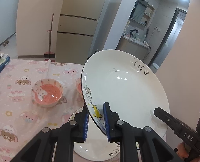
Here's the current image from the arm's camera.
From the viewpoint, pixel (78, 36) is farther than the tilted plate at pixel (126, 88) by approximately 94.7 centimetres.
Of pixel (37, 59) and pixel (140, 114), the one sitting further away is pixel (37, 59).
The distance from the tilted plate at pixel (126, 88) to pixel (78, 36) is 118.3 centimetres.
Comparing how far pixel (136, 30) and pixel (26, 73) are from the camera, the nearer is pixel (26, 73).
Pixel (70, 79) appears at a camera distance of 44.3 centimetres.
